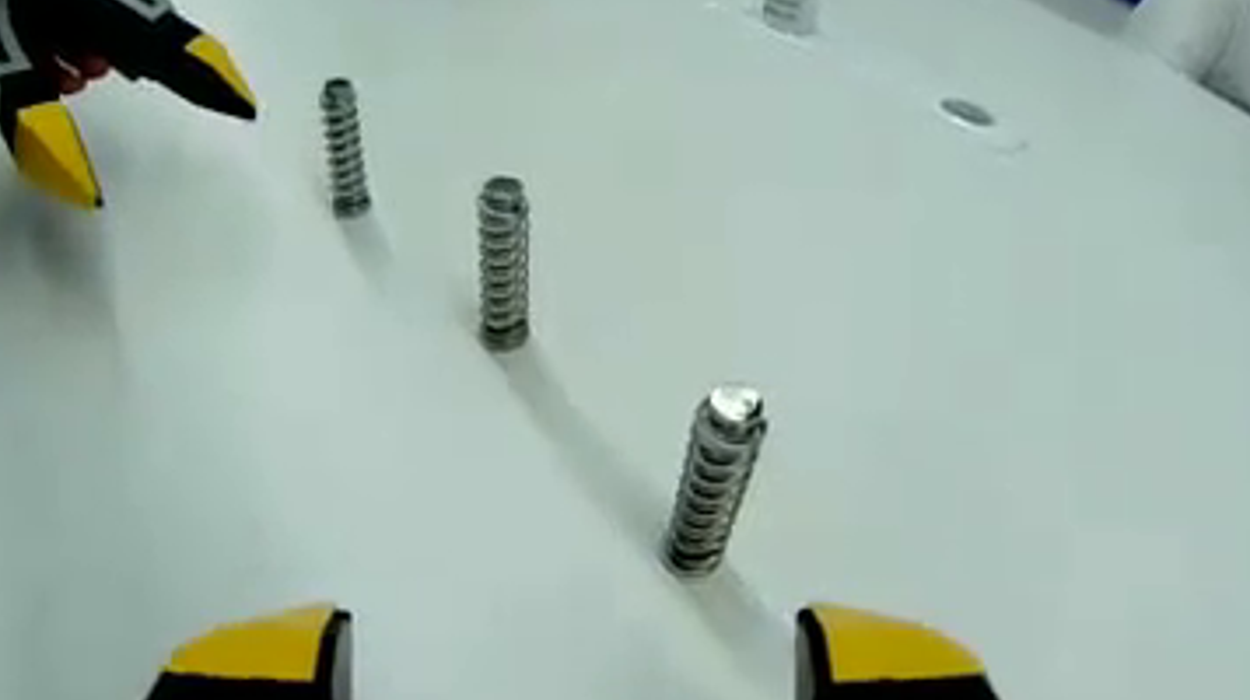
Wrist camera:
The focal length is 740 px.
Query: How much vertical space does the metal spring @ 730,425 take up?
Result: 0.058 m
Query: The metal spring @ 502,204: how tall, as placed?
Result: 0.056 m
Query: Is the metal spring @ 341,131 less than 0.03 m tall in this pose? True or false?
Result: False
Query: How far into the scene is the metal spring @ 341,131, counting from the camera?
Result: 0.281 m
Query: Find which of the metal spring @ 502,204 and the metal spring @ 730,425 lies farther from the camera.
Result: The metal spring @ 502,204
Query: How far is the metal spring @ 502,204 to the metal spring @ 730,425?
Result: 0.099 m
